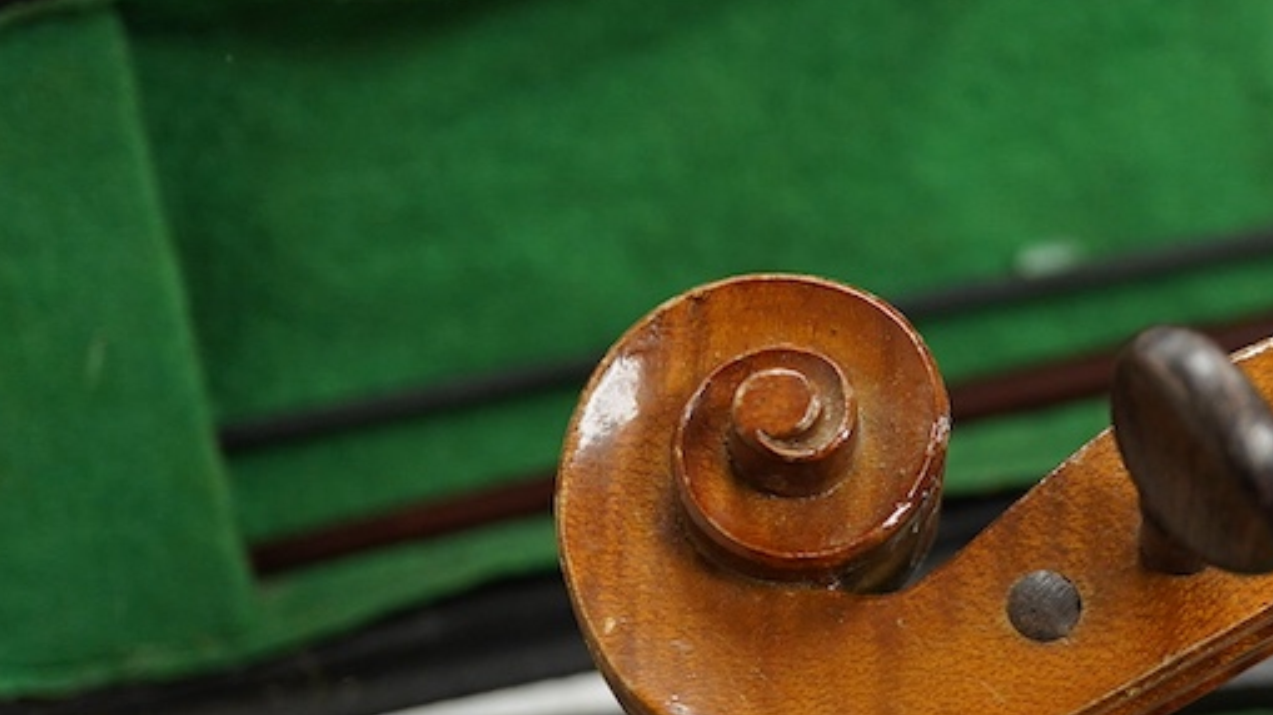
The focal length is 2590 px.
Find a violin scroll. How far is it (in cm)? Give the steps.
Pixel: (789, 426)
Edges: (649, 321), (929, 536)
Apparent span = sqrt((929 - 649)^2 + (536 - 321)^2) = 353 px
True span ≈ 3.3 cm
Distance = focal length * true span / apparent span = 2590 * 3.3 / 353 = 24.2 cm
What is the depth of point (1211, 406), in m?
0.208
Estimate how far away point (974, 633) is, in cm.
25.9
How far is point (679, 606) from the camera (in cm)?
24.7
